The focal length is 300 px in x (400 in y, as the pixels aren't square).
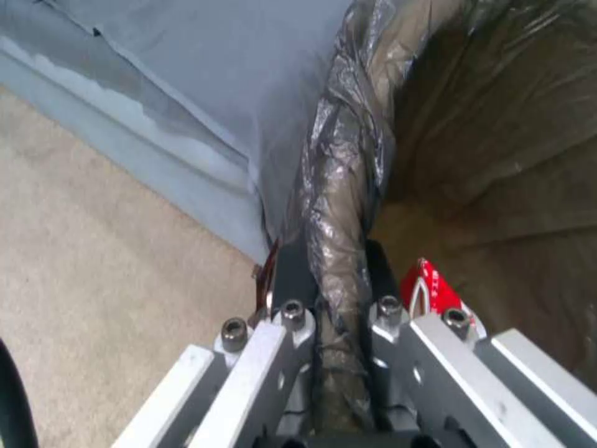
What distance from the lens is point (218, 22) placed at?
1.560 ft

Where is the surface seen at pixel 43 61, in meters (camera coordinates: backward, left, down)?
(-0.633, 0.533, -0.262)

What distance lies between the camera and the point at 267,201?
39.4 centimetres

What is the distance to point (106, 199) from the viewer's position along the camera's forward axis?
719 millimetres

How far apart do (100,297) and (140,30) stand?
1.235 feet

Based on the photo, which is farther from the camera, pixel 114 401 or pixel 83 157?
pixel 83 157

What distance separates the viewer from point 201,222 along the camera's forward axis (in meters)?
0.65

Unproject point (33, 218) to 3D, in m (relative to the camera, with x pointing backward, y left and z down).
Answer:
(-0.705, 0.616, -0.017)

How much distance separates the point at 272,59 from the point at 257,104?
0.07m

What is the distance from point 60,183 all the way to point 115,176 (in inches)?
5.52

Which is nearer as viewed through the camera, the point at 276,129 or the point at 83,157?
the point at 276,129

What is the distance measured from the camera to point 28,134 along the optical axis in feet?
2.88

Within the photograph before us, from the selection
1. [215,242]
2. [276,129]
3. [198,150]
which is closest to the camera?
[276,129]

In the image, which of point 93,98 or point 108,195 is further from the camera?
point 108,195

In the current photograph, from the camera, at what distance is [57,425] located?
1.542 ft

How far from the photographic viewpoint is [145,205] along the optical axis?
2.304 feet

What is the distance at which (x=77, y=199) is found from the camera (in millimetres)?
726

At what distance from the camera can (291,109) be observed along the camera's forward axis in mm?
382

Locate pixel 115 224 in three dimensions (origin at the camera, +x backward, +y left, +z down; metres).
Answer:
(-0.675, 0.404, -0.004)

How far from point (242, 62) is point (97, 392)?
1.492 feet

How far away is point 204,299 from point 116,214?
29.6 cm

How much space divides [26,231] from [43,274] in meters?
0.13

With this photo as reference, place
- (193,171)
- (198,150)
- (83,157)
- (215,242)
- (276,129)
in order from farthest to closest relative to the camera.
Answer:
(83,157) → (215,242) → (193,171) → (198,150) → (276,129)
